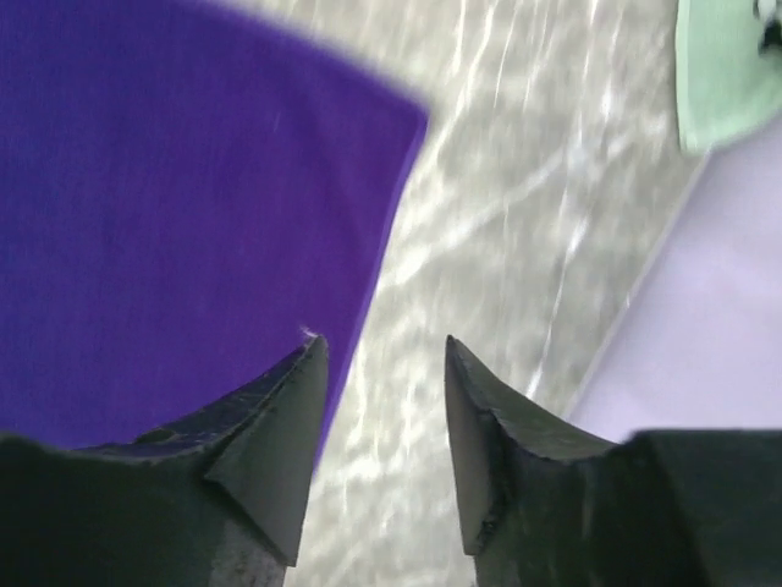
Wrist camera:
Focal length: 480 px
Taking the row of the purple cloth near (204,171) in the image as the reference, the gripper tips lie below it.
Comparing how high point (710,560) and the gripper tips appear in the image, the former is lower.
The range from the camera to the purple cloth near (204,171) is 10.2 inches.
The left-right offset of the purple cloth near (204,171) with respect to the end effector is 4.0 inches to the left.
